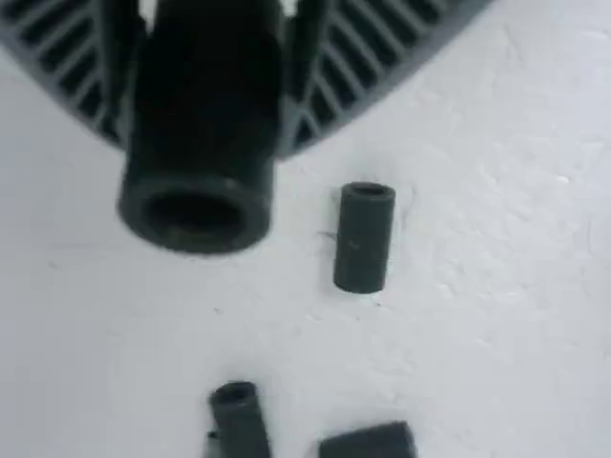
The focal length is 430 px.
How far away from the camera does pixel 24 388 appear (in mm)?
243

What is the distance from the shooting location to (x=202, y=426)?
232 millimetres

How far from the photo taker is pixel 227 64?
0.077 meters

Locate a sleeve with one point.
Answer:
[196,162]

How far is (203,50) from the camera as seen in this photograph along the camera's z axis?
0.252 feet

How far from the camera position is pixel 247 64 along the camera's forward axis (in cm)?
7.9
